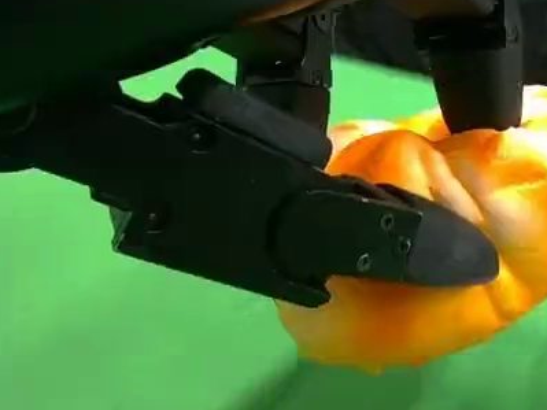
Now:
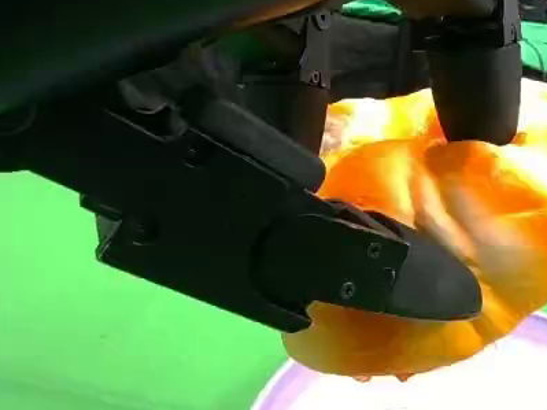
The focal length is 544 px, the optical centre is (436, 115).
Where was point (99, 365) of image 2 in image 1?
hidden
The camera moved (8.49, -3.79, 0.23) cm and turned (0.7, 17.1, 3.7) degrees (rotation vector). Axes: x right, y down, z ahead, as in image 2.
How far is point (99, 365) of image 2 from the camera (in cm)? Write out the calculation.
In image 1: hidden, so can't triangulate
Estimated depth: about 25.0 cm
